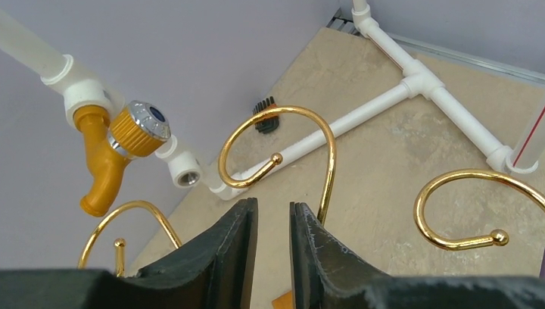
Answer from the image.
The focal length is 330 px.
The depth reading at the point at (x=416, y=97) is 0.513 m.
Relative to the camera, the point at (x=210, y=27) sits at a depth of 0.486 m.
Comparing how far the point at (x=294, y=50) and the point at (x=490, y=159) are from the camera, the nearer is the point at (x=490, y=159).
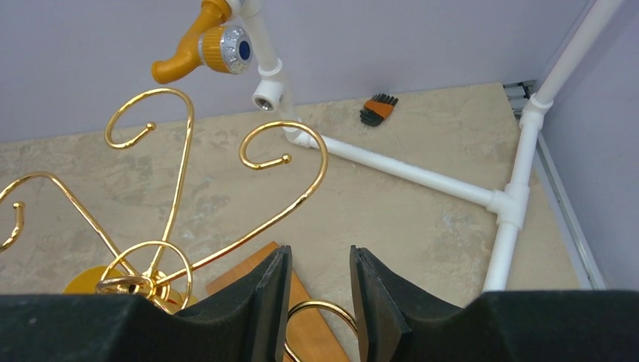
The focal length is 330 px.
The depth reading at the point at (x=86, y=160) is 0.630 m.
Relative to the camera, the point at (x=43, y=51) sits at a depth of 0.497 m.
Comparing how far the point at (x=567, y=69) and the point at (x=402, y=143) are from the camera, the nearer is the point at (x=567, y=69).
